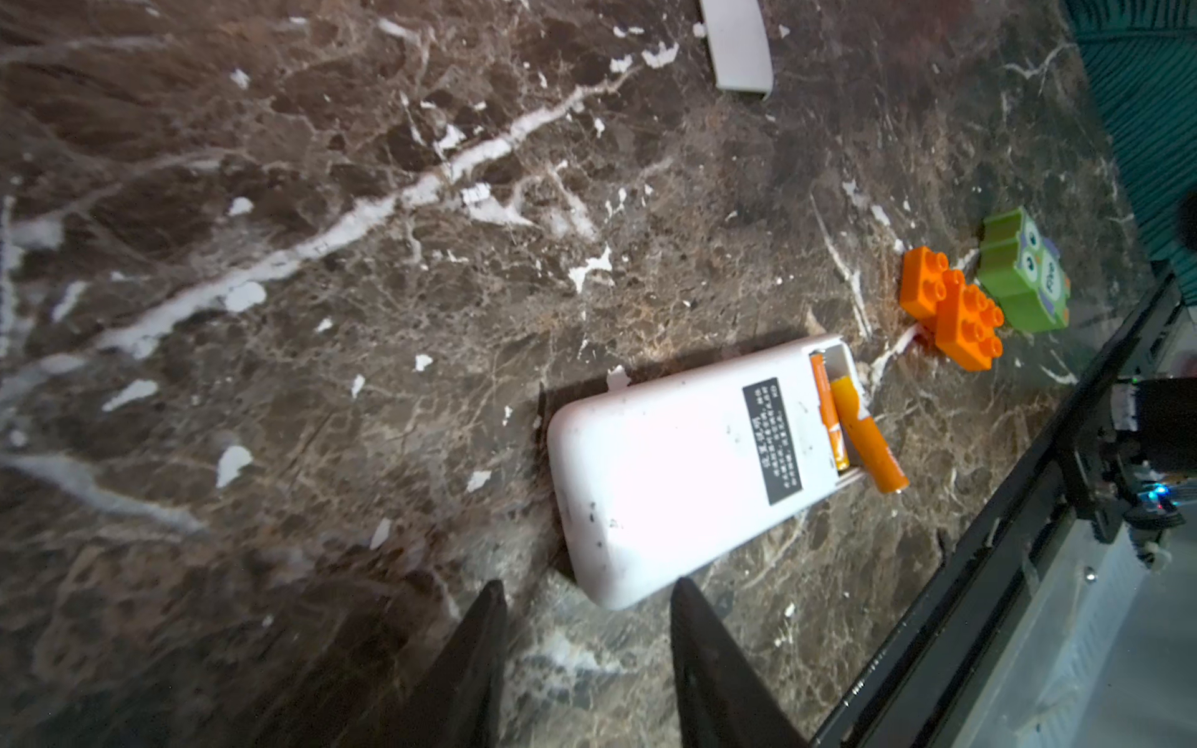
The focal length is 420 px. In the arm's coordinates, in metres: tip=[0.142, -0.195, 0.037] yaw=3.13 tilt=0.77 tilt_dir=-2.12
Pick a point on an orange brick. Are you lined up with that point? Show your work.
Orange brick: pixel (970, 315)
Going straight down, the gripper lands at: (535, 569)
Gap right in the image ≈ 0.221 m
Gap up in the image ≈ 0.091 m
Image right, in the arm's axes = (cos(yaw), sin(yaw)) = (cos(3.13), sin(3.13)) = (-1.000, 0.012)
Image up, in the arm's axes = (-sin(yaw), cos(yaw)) = (-0.012, -1.000)
Move = gap right × image right + gap up × image up = 0.221 × (-1.000, 0.012) + 0.091 × (-0.012, -1.000) = (-0.222, -0.088) m
New position = tip + move = (0.142, -0.195) + (-0.222, -0.088) = (-0.080, -0.283) m
Length of the move = √((-0.222)² + (-0.088)²) = 0.239 m
Lined up (within 0.02 m)? 0.239 ≥ 0.02, so no
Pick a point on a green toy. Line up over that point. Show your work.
Green toy: pixel (1020, 273)
Going straight down, the gripper lands at: (535, 569)
Gap right in the image ≈ 0.290 m
Gap up in the image ≈ 0.122 m
Image right, in the arm's axes = (cos(yaw), sin(yaw)) = (cos(3.13), sin(3.13)) = (-1.000, 0.012)
Image up, in the arm's axes = (-sin(yaw), cos(yaw)) = (-0.012, -1.000)
Move = gap right × image right + gap up × image up = 0.290 × (-1.000, 0.012) + 0.122 × (-0.012, -1.000) = (-0.291, -0.119) m
New position = tip + move = (0.142, -0.195) + (-0.291, -0.119) = (-0.149, -0.314) m
Length of the move = √((-0.291)² + (-0.119)²) = 0.314 m
Lined up before the move (within 0.02 m)? 0.314 ≥ 0.02, so no
